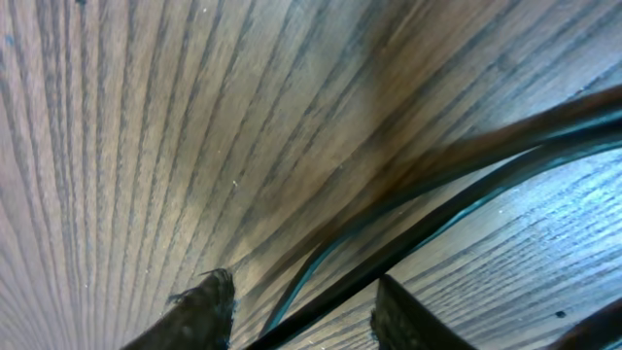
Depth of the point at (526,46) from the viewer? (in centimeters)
The depth is 6.2 centimeters.
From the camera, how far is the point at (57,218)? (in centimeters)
It's 15.0 centimeters away.
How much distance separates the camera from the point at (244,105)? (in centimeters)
Estimated at 8.8 centimeters.
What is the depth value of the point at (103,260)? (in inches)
Its depth is about 6.1 inches.
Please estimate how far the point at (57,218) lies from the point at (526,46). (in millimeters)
About 191 millimeters, straight-line.
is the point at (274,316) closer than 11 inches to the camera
yes
